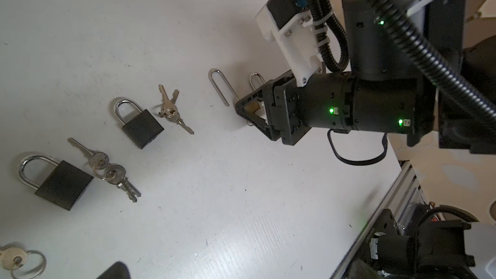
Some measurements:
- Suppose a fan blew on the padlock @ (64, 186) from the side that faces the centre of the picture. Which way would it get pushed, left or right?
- left
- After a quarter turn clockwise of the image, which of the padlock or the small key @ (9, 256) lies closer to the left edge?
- the small key
